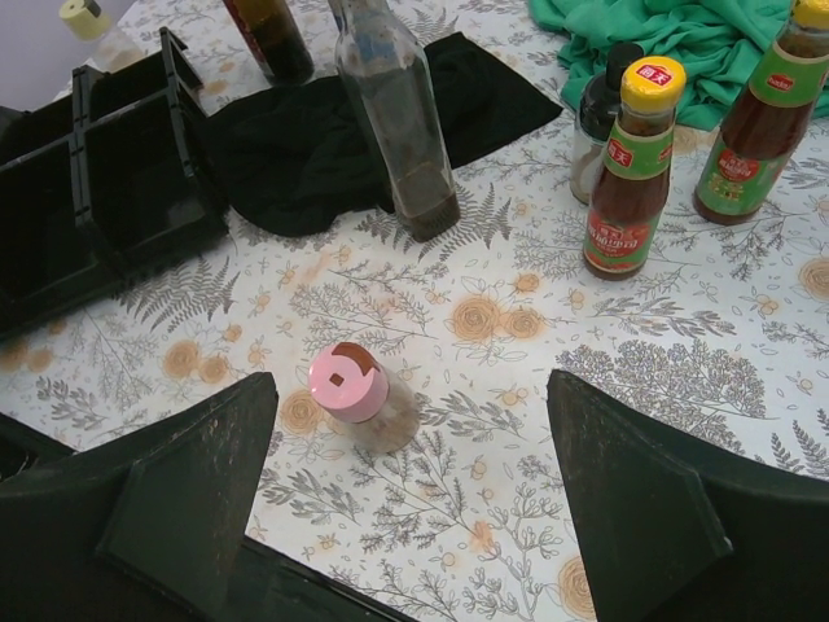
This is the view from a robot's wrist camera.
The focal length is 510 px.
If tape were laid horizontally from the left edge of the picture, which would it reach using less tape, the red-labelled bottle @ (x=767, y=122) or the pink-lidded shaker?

The pink-lidded shaker

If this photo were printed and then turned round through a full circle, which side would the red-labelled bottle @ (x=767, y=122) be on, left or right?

Right

